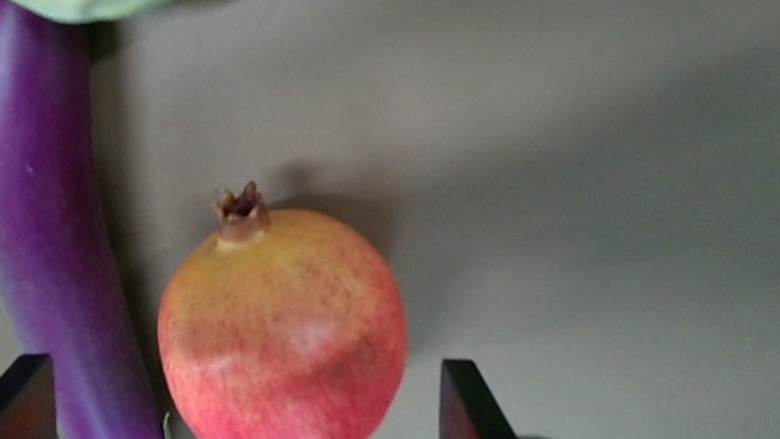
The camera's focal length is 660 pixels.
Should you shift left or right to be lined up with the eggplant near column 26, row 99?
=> Left
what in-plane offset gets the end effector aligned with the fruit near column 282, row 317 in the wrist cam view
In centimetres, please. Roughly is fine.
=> 1 cm to the right / 1 cm up
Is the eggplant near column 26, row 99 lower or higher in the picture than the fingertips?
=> Higher
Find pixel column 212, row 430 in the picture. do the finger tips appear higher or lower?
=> Higher
